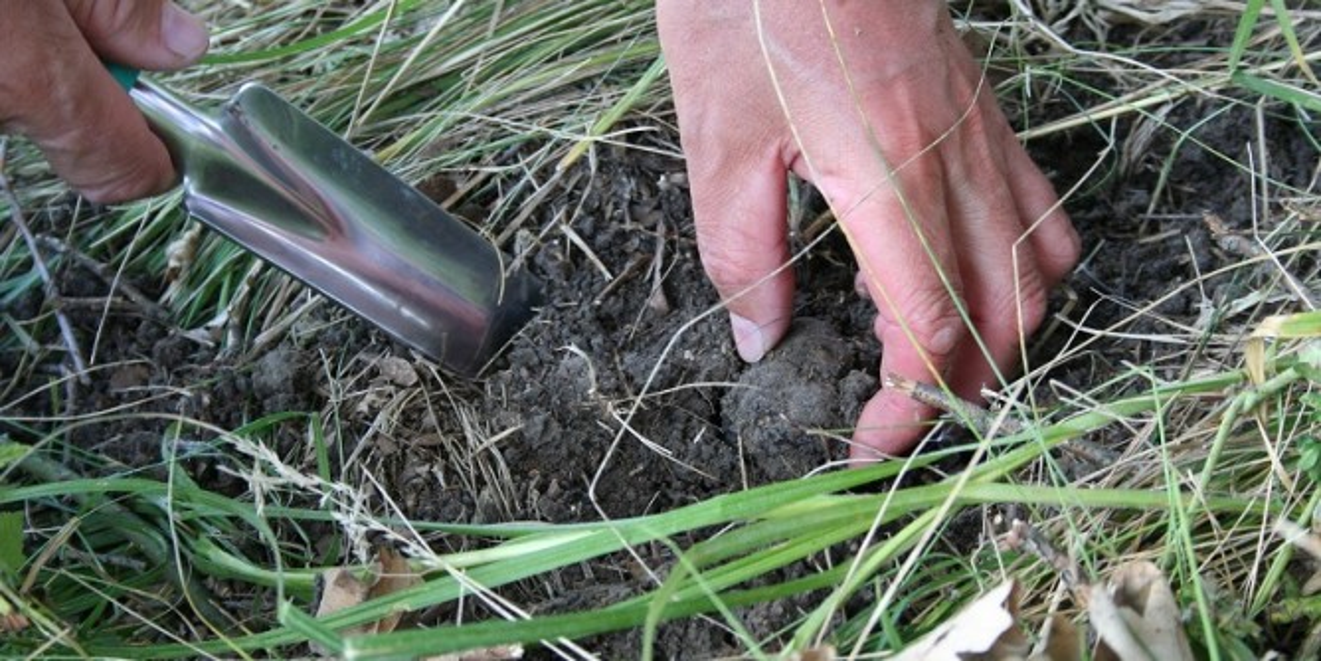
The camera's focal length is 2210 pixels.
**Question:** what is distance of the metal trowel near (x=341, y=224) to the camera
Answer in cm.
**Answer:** Close to 74 cm.

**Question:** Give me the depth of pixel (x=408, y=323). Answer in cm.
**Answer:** That's 73 cm.

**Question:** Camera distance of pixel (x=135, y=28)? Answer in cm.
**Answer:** Maybe 70 cm.

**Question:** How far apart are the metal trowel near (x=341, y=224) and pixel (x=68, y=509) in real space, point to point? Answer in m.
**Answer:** Looks like 0.13 m.

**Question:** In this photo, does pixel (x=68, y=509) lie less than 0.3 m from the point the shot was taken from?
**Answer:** no

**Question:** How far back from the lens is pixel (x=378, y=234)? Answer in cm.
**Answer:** 74 cm or so.

